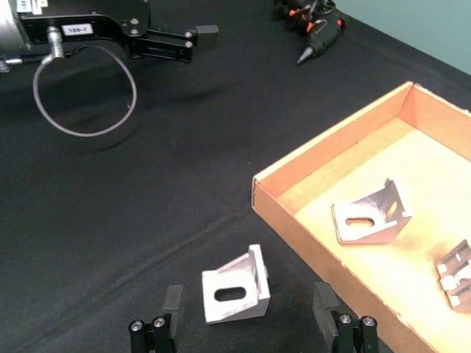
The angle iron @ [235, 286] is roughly 3.7 cm across.
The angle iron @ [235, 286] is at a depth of 22.1 cm.
